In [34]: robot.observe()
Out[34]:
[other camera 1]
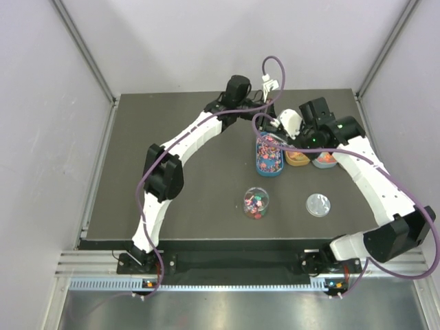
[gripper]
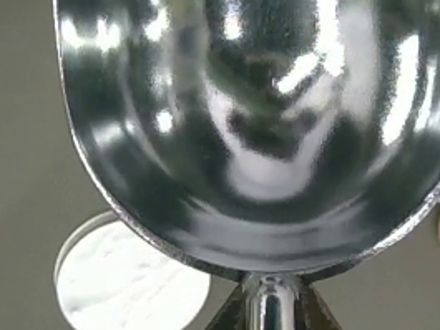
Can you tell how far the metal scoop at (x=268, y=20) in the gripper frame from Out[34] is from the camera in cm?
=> About 9.7 centimeters.
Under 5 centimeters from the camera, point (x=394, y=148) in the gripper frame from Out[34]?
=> Nope.
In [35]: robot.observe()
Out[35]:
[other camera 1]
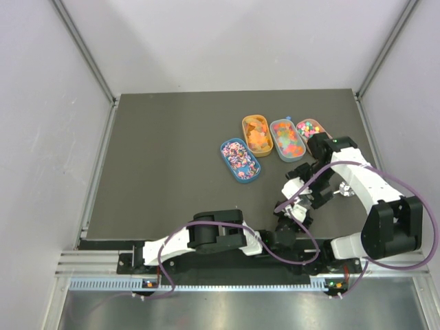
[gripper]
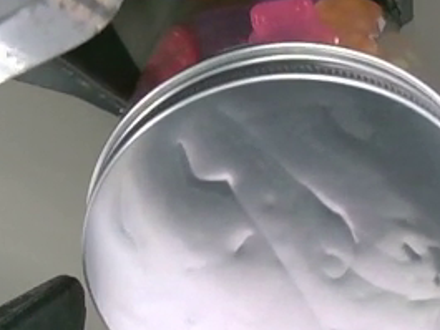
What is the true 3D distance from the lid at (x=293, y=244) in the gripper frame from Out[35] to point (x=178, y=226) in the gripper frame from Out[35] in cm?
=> About 2.2 centimeters.
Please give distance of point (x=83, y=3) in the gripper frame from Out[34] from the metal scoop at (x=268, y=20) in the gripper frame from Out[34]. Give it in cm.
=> About 2.6 centimeters.
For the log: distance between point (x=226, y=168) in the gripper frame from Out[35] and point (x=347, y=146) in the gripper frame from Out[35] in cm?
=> About 2.2 centimeters.
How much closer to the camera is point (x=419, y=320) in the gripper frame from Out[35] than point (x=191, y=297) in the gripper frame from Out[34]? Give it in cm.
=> 24.9 centimeters.
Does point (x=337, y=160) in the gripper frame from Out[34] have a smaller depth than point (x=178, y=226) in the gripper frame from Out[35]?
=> Yep.
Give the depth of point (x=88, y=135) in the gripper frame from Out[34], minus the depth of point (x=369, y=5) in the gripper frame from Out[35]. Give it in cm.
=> -8.7 centimeters.
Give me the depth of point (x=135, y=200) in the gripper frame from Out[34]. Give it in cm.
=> About 9.5 centimeters.
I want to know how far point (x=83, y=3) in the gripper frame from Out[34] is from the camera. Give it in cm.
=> About 9.6 centimeters.
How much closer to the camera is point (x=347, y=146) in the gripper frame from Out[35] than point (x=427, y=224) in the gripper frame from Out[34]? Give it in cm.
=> 29.6 centimeters.
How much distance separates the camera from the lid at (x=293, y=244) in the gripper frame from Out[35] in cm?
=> About 12.1 centimeters.
